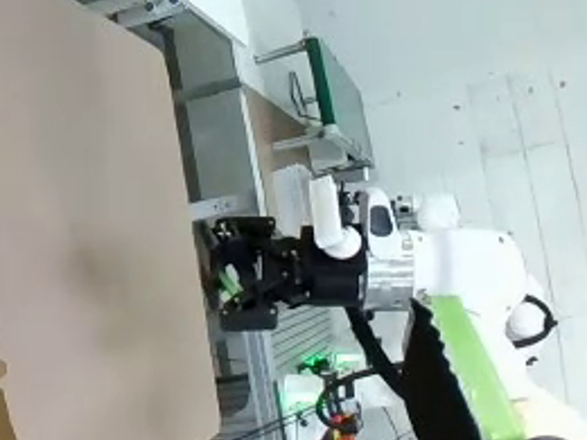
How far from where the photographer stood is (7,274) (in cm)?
72.5

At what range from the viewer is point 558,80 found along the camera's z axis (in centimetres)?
347.9

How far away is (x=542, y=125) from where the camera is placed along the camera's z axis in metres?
3.489

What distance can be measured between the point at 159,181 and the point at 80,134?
0.214m

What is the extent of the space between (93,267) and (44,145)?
155 millimetres

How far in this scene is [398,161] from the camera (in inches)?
141.85

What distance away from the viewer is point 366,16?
3.654 m

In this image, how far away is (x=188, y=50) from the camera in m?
3.137

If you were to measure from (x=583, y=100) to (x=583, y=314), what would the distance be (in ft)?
3.031

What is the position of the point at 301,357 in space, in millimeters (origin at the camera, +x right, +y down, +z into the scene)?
(29, 393, 2326)

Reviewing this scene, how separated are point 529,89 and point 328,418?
1.960 metres

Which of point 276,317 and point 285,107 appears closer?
point 276,317

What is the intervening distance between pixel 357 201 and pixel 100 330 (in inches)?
12.40

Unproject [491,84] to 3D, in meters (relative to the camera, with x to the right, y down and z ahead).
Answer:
(0.886, -0.576, 3.536)

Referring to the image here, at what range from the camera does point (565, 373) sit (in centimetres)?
346.2

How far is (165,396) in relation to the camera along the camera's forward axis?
1.031 m

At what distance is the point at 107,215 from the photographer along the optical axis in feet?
3.131

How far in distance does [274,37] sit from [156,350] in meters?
1.310

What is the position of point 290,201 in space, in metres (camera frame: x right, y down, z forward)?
(-0.007, -0.045, 2.071)
